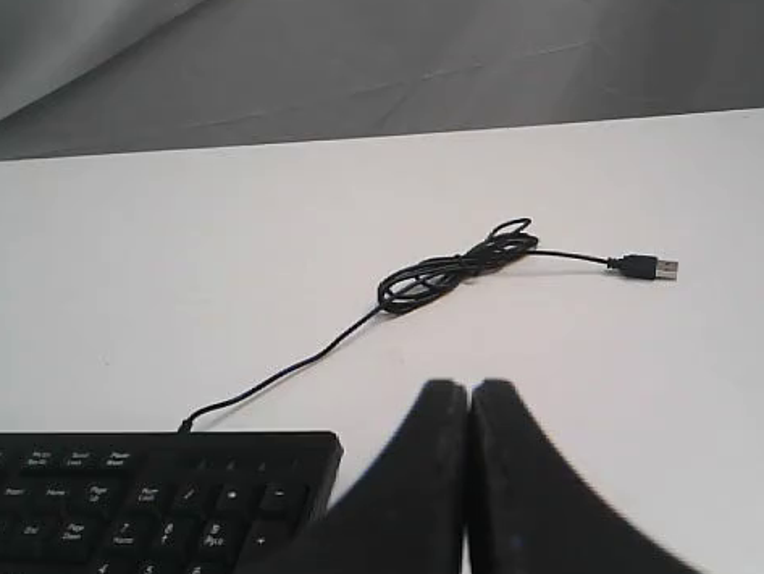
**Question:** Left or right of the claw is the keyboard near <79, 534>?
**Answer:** Left.

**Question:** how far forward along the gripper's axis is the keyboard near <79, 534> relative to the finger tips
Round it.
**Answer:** About 0.17 metres.

